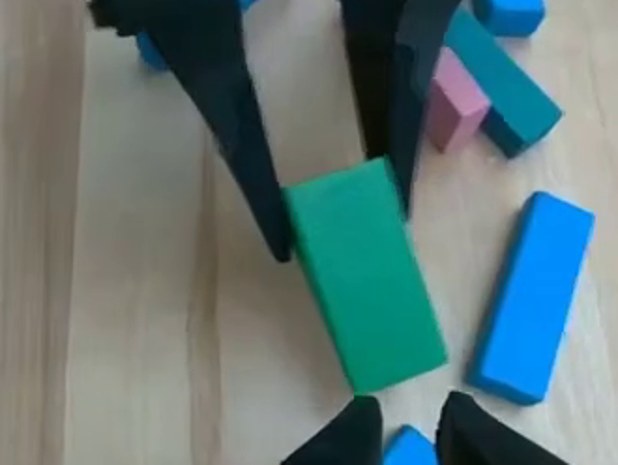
Input: If this image had been mistakenly mirrored left-to-right, on which side of the green block at pixel 343,207 would the red block at pixel 459,104 appear, left or right?
Output: Left.
Input: Using top-left origin pixel coordinates, which of the green block at pixel 343,207 or the red block at pixel 459,104 has the minimum vertical coordinate?
Output: The red block.
Input: With the camera looking straight north, which compass direction, east or west, leads from the red block at pixel 459,104 toward the green block at pixel 343,207?
Output: West.
Input: To drag a selection box from the center of the green block at pixel 343,207 to the center of the red block at pixel 459,104 in top-origin pixel coordinates, would the y displacement be negative or positive?
Output: Negative.
